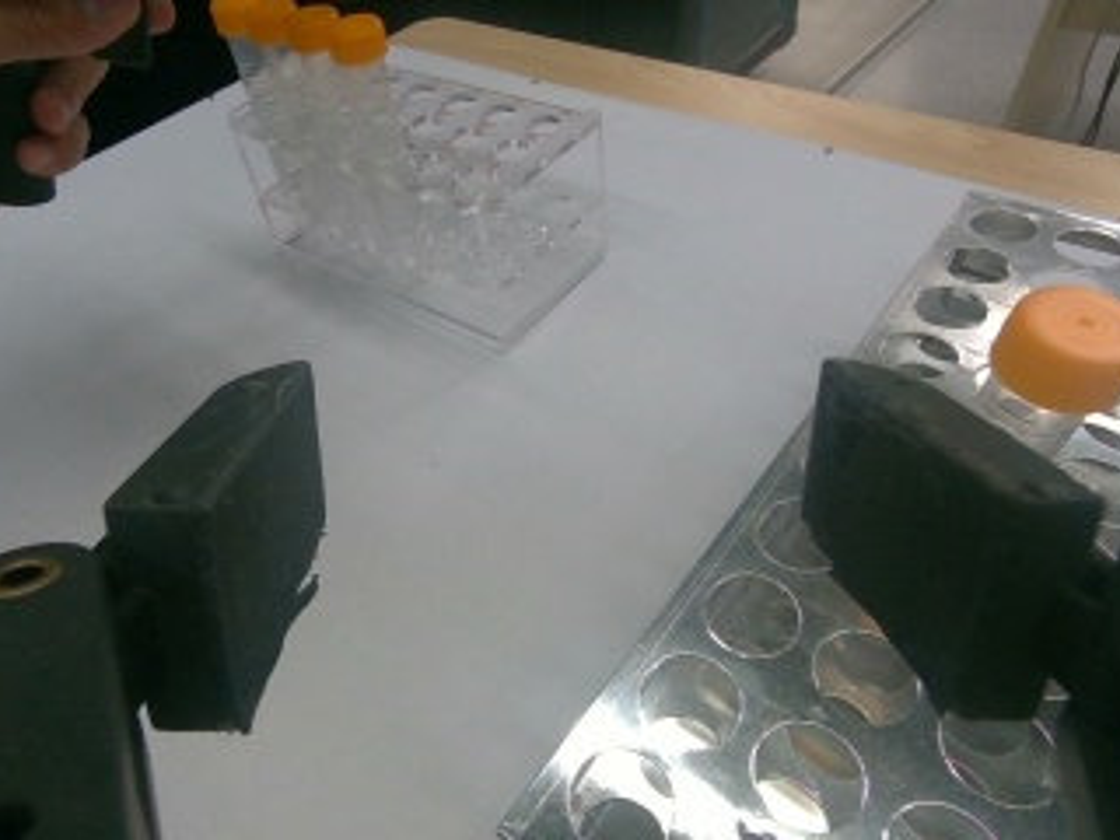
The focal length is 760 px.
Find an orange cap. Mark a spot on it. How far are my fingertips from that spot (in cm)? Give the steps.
Where the fingertips would meet: at (570, 478), depth ~ 11.2 cm
Orange cap: at (1076, 341), depth ~ 12.2 cm
Ahead = object depth - fingertip depth = 12.2 - 11.2 = 1.0 cm
Right of the fingertips ~ 8.3 cm
Down from the fingertips ~ -2.1 cm
Distance = sqrt(ahead**2 + right**2 + down**2) = sqrt(1.0**2 + 8.3**2 + (-2.1)**2) = 8.6 cm
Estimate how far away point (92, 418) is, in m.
0.325
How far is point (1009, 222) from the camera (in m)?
0.236
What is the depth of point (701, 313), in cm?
33.1
